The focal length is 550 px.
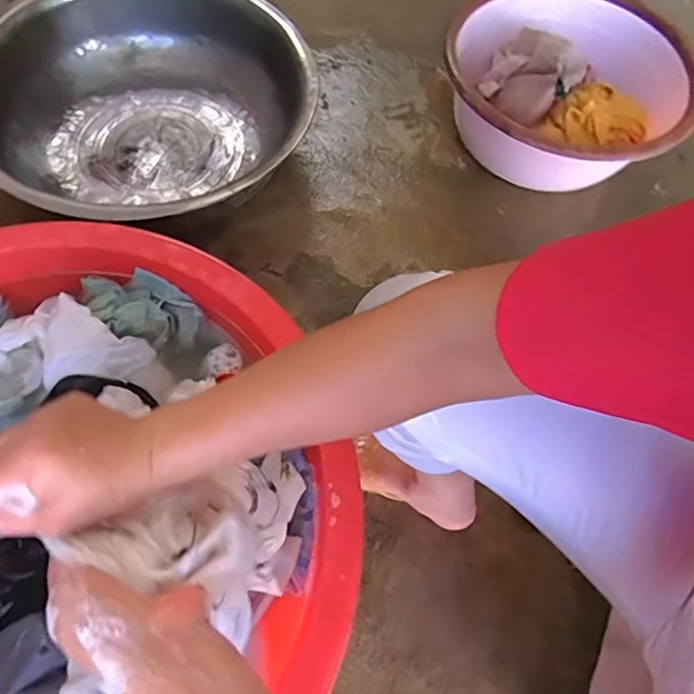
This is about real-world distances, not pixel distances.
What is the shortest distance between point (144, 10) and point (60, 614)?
956mm

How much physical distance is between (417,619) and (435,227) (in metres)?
0.566

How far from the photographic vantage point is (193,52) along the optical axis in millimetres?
957

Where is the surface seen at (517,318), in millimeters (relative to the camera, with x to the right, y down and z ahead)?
(86, -15, 282)

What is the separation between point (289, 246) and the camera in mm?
864

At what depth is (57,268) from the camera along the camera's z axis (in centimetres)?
66.2

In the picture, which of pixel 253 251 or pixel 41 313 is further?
pixel 253 251

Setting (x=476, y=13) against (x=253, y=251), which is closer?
(x=253, y=251)

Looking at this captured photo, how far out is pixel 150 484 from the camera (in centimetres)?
33.5

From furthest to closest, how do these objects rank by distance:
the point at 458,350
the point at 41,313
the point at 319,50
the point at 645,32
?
the point at 319,50
the point at 645,32
the point at 41,313
the point at 458,350

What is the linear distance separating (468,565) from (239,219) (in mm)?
603

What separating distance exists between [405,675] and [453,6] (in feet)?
3.897

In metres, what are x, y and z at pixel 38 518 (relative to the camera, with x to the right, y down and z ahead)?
(-0.173, 0.096, 0.303)

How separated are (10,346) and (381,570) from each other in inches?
20.70

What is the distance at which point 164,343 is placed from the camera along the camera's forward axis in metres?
0.657

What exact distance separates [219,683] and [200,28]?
0.988m

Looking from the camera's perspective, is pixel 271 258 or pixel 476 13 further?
pixel 476 13

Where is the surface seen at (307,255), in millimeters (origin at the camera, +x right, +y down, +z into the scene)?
(-64, -147, 862)

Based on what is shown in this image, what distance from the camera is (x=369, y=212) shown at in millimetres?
898

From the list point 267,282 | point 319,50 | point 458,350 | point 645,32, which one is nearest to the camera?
point 458,350

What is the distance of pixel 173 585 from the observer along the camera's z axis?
1.014 ft

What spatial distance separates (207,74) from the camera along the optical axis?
97.7 centimetres

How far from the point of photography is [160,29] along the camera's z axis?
91.7 centimetres
